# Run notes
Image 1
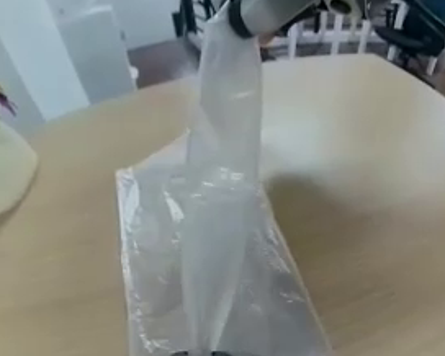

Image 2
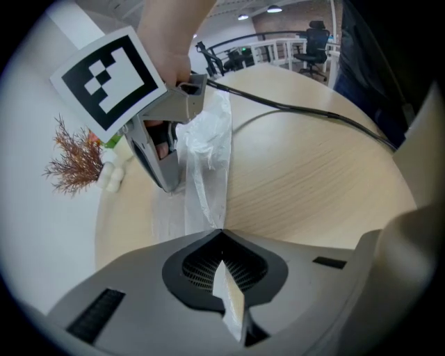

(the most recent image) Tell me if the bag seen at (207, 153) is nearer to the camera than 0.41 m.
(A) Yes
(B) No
A
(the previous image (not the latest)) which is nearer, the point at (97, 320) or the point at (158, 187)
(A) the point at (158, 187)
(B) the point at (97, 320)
B
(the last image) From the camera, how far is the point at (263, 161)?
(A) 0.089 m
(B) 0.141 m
B
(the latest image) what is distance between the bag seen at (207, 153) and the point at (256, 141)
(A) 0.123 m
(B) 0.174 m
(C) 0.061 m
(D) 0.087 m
D
